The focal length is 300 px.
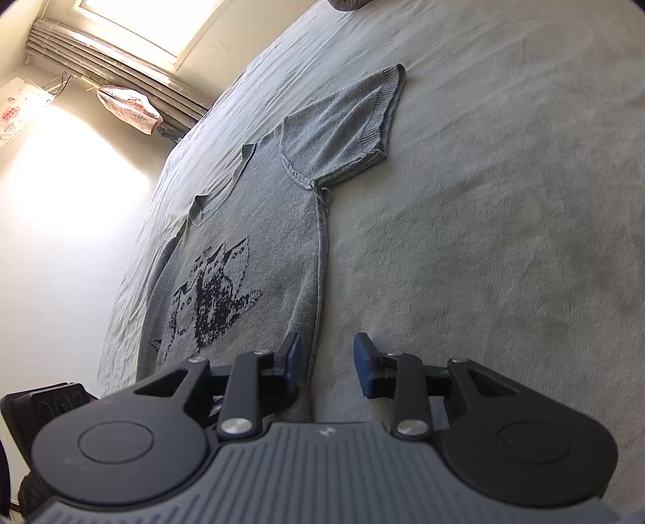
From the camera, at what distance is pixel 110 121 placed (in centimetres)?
191.8

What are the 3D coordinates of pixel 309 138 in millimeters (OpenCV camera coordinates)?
(-19, -157, 339)

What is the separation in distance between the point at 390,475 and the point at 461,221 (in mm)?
154

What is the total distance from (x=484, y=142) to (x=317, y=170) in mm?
170

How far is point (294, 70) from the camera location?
1.878ft

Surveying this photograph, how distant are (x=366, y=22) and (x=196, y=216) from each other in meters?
0.499

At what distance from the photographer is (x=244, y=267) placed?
1.021 ft

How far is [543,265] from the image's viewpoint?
0.393 feet

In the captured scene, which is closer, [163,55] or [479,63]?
[479,63]

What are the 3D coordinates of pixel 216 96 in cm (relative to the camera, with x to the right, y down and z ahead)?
(-97.8, -154.8, 225.5)

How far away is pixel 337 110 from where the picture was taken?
32.3 centimetres

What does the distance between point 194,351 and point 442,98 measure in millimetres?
361

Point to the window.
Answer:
(148, 24)

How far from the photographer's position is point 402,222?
0.197 meters

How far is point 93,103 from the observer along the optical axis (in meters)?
1.787

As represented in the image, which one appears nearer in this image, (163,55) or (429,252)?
(429,252)

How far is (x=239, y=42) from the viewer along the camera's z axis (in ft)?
6.146

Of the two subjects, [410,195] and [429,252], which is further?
[410,195]
